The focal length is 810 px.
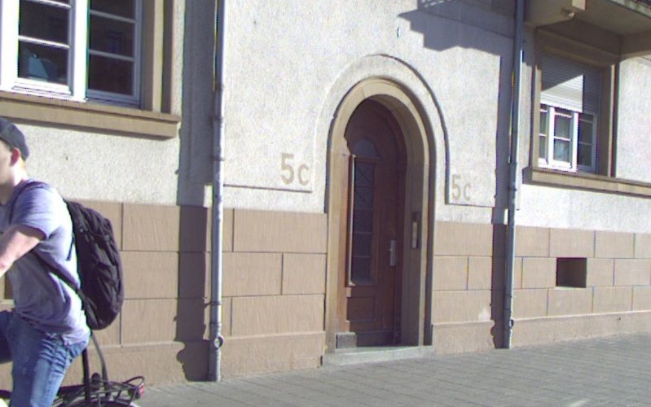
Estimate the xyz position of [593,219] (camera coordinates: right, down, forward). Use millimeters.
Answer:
(3980, 238, 12187)

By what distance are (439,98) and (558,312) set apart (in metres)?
3.74

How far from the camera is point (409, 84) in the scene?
953 cm

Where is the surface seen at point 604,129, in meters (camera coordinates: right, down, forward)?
(4.27, -1.08, 12.67)

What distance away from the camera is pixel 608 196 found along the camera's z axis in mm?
12495

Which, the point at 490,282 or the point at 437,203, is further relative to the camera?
the point at 490,282

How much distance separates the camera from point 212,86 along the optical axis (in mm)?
7678

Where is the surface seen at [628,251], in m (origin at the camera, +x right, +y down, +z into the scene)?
(4.74, 0.74, 12.84)

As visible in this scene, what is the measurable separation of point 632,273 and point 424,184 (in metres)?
5.05

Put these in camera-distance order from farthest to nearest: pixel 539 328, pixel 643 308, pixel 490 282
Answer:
pixel 643 308, pixel 539 328, pixel 490 282

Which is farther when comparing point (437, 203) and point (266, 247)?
point (437, 203)

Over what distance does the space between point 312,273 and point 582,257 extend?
5447 millimetres

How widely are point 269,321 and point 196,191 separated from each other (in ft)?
4.90

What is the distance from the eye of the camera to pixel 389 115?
31.8 ft

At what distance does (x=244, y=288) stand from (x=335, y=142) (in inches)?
75.8

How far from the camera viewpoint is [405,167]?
9880 mm

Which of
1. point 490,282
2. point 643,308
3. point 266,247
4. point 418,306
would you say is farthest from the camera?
point 643,308

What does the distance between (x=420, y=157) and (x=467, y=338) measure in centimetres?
228

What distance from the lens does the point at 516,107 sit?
10.8 m

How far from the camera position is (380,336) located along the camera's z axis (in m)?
9.60

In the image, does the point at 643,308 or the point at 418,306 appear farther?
the point at 643,308

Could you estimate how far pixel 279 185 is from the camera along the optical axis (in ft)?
27.0

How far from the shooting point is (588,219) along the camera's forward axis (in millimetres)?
12130
